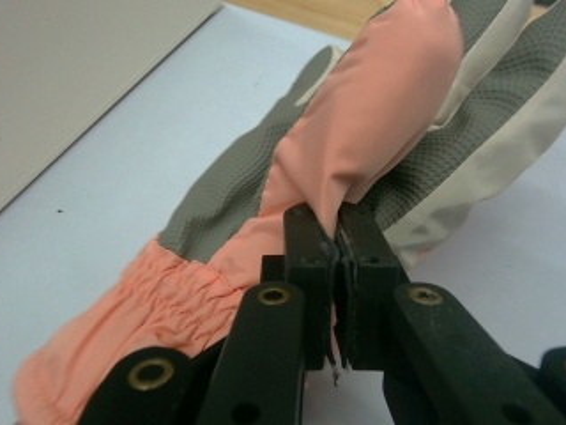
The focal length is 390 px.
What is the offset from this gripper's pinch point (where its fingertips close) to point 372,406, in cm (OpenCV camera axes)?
(2.0, 6.1, 2.0)

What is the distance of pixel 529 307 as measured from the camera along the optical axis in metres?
0.136

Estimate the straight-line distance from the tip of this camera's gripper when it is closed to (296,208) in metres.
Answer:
0.011

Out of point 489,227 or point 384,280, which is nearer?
point 384,280

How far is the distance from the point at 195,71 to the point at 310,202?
172 mm

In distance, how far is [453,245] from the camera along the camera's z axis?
0.503 ft

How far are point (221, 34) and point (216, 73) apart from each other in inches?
1.47

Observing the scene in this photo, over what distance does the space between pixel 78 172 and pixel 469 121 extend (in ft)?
0.665

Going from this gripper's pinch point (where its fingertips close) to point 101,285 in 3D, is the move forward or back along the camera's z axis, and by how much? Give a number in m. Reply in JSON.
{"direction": "forward", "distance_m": 0.067}

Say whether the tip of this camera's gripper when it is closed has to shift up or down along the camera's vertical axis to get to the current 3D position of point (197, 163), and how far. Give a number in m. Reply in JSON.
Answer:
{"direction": "up", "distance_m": 0.032}

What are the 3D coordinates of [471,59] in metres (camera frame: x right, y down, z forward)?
(0.053, -0.043, 0.106)

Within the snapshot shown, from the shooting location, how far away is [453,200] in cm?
10.8

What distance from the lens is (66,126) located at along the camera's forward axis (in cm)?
22.8

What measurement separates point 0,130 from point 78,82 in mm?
49

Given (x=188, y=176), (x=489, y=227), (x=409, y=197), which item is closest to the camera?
(x=409, y=197)

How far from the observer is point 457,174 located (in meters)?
0.102

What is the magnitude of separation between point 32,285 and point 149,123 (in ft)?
0.347

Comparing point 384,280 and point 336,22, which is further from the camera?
point 336,22

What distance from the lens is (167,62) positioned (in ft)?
0.827

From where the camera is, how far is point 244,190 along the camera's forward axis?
5.99 inches

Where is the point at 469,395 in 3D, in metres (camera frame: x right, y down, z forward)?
(0.024, 0.023, 0.048)

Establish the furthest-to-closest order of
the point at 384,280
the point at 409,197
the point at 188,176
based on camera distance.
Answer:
the point at 188,176 > the point at 409,197 > the point at 384,280

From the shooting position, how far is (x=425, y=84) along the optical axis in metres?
0.087

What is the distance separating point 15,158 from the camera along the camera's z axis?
215mm

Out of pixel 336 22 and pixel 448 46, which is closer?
pixel 448 46

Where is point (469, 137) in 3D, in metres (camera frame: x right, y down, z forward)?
(0.050, -0.020, 0.102)

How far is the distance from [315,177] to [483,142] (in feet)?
0.144
